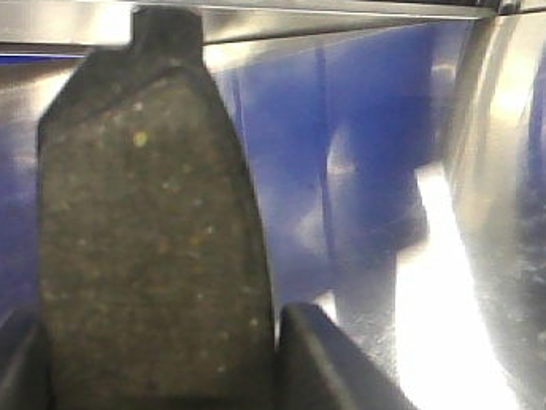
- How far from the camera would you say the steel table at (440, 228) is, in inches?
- 19.6in
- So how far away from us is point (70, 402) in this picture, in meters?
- 0.108m
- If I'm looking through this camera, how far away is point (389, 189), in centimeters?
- 52.6cm
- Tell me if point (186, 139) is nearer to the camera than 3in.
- no
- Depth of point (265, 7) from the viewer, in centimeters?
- 66.6cm
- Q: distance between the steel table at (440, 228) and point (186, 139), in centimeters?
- 41.2cm
